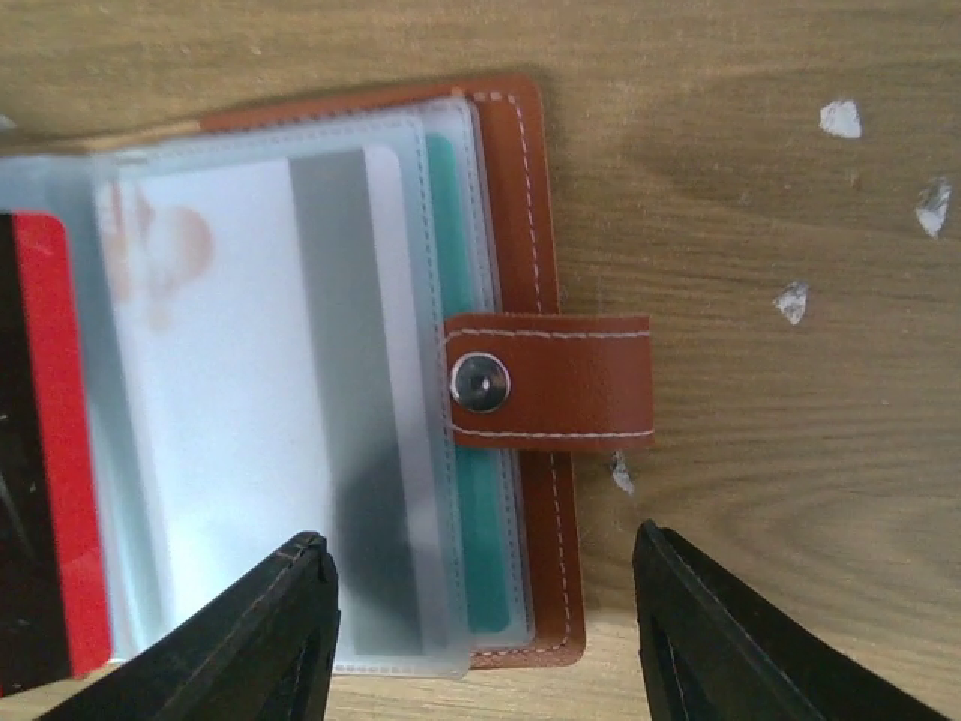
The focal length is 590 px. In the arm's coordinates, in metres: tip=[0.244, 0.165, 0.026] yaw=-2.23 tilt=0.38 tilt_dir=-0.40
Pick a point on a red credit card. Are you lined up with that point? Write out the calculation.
Red credit card: pixel (54, 624)
Going straight down, the gripper lands at: (489, 549)
Gap right in the image: about -0.075 m
Gap up in the image: about -0.013 m
Image right, in the arm's axes = (cos(yaw), sin(yaw)) = (cos(-2.23), sin(-2.23)) = (-0.612, -0.790)
Image up, in the arm's axes = (-sin(yaw), cos(yaw)) = (0.790, -0.612)
Move = gap right * image right + gap up * image up = -0.075 * (-0.612, -0.790) + (-0.013) * (0.790, -0.612) = (0.036, 0.067) m
Target = tip + move = (0.244, 0.165) + (0.036, 0.067) = (0.280, 0.232) m
Length of the move = sqrt(0.036^2 + 0.067^2) = 0.076 m
Lined up (within 0.02 m)? 0.076 >= 0.02, so no
